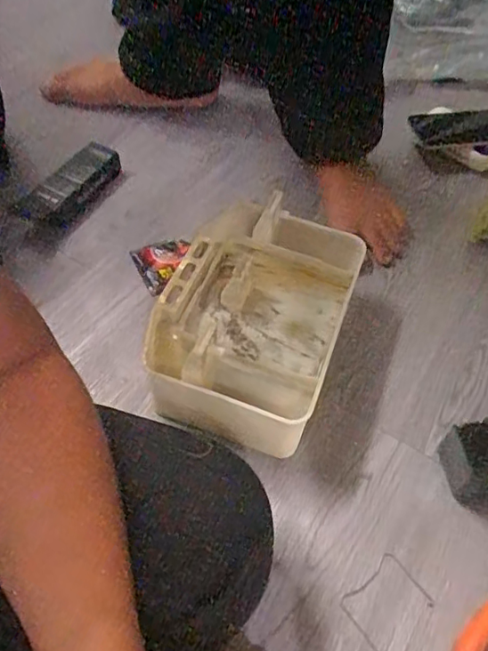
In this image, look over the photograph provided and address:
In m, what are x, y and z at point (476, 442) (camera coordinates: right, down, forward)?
(0.217, 0.109, 0.521)

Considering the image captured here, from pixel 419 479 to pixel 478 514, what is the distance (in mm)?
60

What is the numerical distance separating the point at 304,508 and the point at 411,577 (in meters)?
0.11

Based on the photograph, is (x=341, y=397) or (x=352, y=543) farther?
(x=341, y=397)

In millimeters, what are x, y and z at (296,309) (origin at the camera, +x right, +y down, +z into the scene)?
(53, -16, 570)

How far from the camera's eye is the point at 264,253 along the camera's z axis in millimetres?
610

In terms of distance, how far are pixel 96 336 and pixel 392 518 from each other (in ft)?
1.23

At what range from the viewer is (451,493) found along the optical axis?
1.765ft

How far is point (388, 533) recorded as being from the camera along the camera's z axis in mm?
512

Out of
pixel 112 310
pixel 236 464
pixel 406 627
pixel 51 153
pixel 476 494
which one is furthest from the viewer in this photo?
pixel 51 153

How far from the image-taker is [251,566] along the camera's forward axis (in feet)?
1.31

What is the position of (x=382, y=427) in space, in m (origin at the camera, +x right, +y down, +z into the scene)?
(0.142, 0.104, 0.573)

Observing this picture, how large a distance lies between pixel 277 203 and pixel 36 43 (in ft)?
1.67

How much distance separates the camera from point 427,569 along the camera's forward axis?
0.49 metres

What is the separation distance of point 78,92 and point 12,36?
13.2 centimetres

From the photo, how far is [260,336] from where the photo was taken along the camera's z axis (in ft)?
1.81

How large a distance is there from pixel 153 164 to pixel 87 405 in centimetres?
55.9

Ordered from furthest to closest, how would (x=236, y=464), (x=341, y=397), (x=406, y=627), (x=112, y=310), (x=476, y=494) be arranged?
(x=112, y=310), (x=341, y=397), (x=476, y=494), (x=406, y=627), (x=236, y=464)

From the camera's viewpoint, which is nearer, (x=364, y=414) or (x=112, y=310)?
(x=364, y=414)

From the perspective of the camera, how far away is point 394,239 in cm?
76.1

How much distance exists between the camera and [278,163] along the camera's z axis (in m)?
0.77

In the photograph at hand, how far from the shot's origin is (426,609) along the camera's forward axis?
47.4 cm

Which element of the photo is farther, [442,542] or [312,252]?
[312,252]
